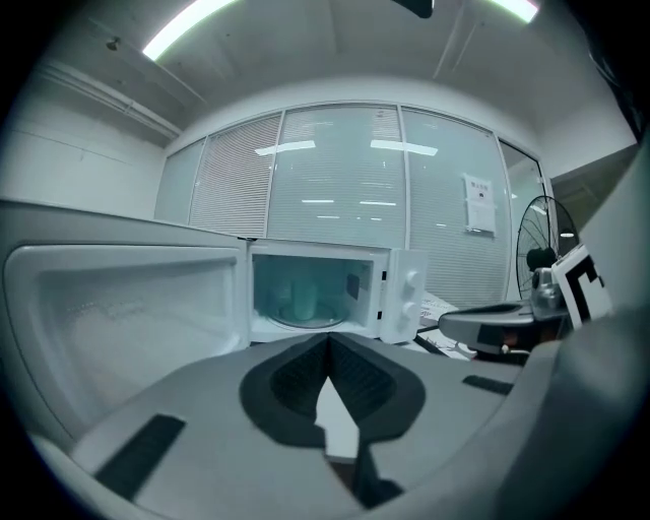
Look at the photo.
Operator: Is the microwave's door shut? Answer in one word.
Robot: Open
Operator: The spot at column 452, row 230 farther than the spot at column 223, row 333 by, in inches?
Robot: 28.9
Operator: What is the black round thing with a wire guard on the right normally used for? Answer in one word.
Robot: Cooling
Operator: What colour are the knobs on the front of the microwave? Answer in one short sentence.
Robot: The knobs are white.
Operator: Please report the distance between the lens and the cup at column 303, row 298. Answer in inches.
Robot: 14.6
